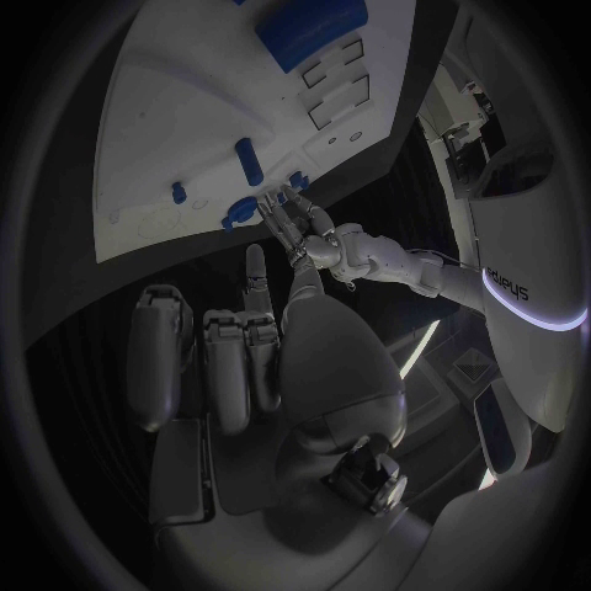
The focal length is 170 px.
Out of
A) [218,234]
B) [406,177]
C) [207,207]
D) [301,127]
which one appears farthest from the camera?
[406,177]

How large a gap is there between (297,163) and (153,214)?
22.1 centimetres

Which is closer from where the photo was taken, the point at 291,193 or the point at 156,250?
the point at 156,250

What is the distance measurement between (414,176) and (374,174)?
929 millimetres

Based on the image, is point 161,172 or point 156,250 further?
point 156,250

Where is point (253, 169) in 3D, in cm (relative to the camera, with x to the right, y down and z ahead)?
(-3.6, -9.3, 13.3)

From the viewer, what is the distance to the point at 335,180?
42.4 centimetres

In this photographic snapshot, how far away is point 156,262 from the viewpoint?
0.27 meters

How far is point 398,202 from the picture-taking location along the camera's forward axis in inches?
44.64

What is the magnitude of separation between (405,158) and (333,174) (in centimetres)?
124.7

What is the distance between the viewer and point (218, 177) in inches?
6.40

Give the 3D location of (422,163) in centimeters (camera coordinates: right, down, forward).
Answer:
(108.4, -87.5, 94.6)

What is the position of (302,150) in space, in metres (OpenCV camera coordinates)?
(0.016, -0.174, 0.213)

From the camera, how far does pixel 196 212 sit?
0.697ft

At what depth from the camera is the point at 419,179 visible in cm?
100.0

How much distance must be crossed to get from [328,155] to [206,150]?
0.23m

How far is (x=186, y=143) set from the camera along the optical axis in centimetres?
9.2

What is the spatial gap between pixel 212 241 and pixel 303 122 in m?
0.32

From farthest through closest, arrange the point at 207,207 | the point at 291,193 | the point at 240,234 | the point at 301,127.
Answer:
the point at 240,234, the point at 291,193, the point at 207,207, the point at 301,127

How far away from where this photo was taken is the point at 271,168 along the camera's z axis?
0.22 meters

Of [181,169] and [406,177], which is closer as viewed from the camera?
[181,169]

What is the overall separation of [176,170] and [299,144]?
0.16 meters

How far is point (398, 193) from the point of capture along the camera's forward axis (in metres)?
1.12
